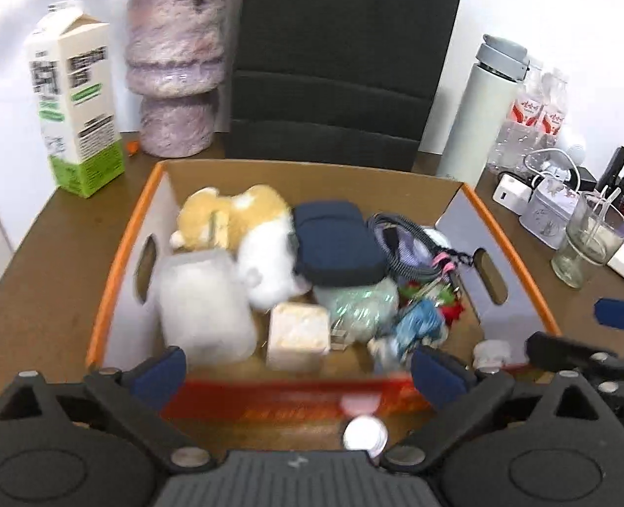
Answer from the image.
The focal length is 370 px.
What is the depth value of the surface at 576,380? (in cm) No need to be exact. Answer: 8 cm
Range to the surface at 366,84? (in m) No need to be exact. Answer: 0.42 m
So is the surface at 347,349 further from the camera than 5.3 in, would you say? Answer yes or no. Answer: yes
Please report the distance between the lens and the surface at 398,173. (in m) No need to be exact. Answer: 0.37 m
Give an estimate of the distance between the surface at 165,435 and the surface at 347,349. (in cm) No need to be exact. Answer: 23 cm
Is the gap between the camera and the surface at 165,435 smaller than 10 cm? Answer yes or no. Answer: yes
